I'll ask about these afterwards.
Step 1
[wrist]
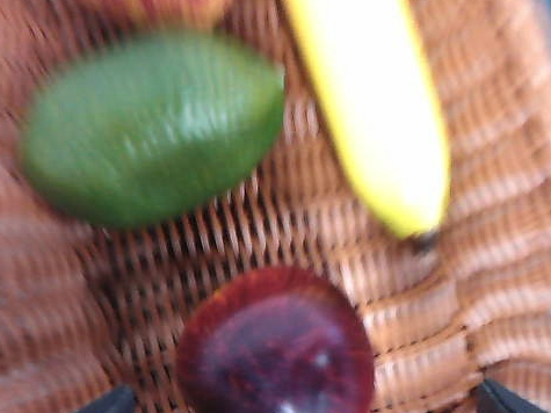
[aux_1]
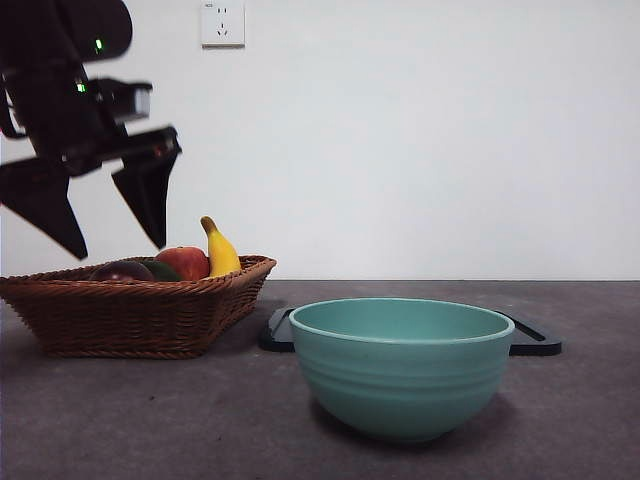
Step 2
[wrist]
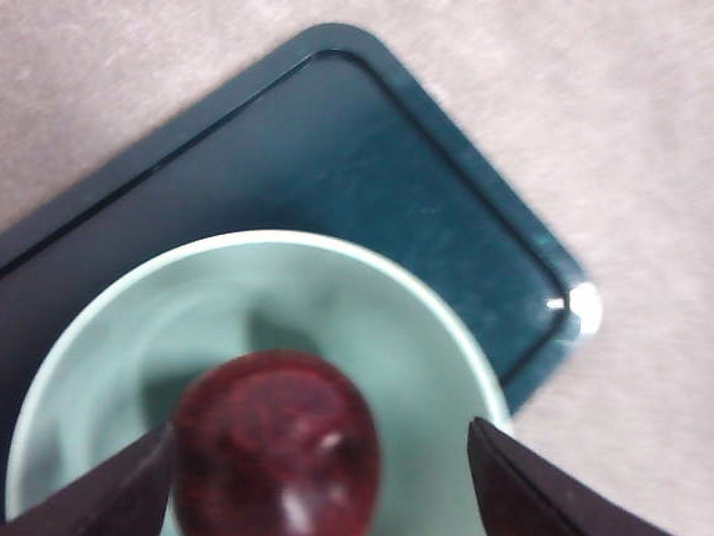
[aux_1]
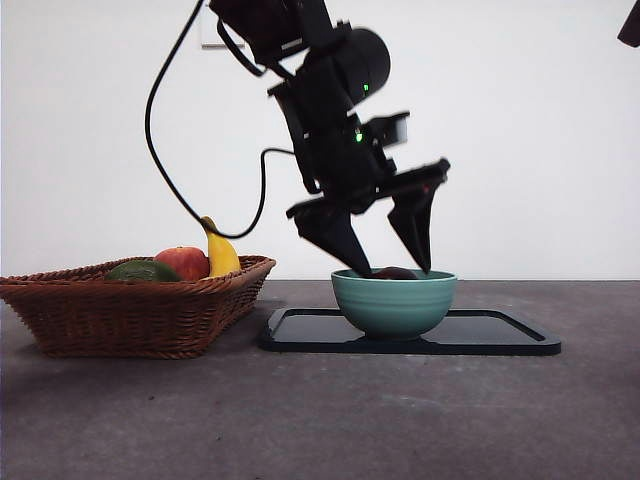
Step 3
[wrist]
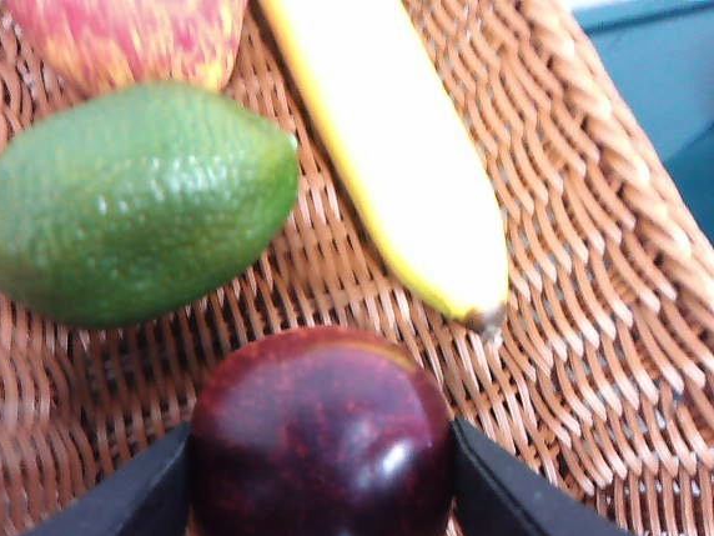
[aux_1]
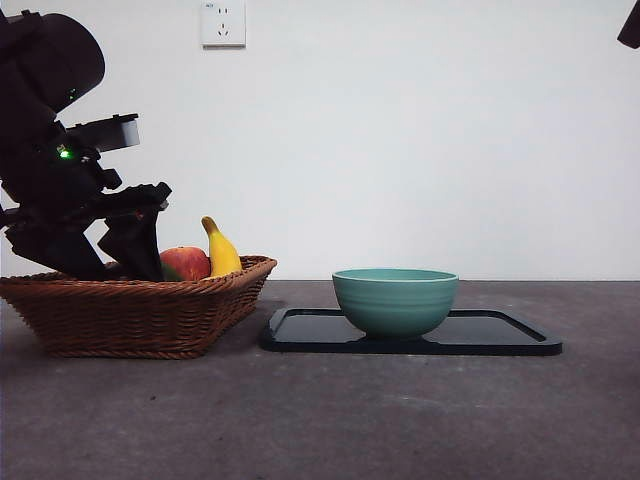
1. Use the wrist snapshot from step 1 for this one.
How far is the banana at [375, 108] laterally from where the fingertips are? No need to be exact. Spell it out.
right by two centimetres
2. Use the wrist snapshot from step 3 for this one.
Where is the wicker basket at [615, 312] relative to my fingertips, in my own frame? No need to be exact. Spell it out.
right by eight centimetres; up by two centimetres; forward by four centimetres
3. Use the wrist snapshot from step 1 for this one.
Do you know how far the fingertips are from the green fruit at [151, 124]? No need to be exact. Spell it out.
nine centimetres
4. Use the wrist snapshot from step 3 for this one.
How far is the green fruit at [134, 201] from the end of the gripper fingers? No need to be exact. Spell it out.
seven centimetres
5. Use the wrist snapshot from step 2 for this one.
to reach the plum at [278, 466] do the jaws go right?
no
